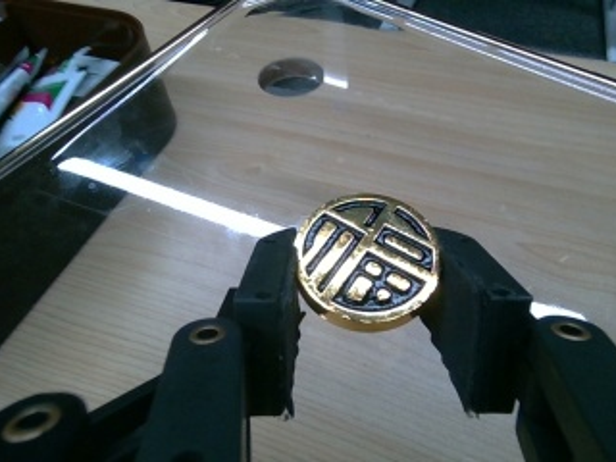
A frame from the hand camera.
<question>Depth estimate for the round gold-and-black knob at pixel column 366, row 262, please. Answer in cm. No need to be exact.</question>
<answer>around 9 cm</answer>
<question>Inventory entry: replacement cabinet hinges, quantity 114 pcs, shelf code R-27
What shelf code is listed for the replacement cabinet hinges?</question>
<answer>The listed shelf code is R-27.</answer>
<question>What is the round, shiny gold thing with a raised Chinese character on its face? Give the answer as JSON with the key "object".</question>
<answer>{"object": "knob"}</answer>
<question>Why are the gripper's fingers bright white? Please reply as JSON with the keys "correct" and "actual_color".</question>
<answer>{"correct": false, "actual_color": "black"}</answer>
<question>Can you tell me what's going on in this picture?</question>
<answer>A dark two-fingered gripper is closed around a round gold-and-black knob with a Chinese character on it. The knob sits over a clear, shiny lid or panel with a round hole in it, above a light wood-grain surface. In the upper left corner, a dark brown container holds some white packets or tubes with coloured markings.</answer>
